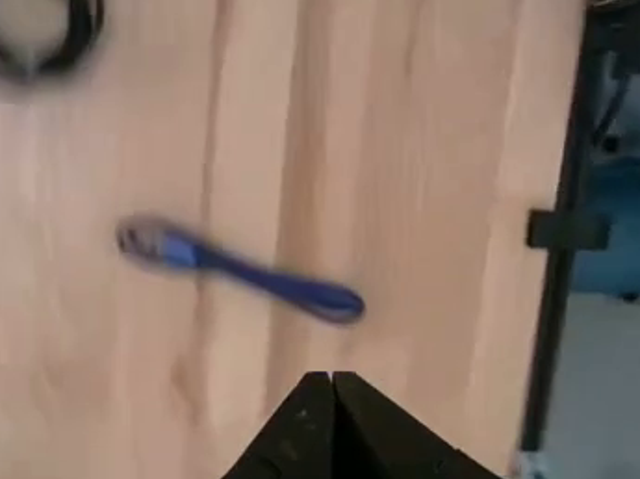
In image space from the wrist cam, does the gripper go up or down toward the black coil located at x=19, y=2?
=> up
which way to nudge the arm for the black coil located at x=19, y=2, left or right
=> left
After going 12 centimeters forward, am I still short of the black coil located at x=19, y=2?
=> yep
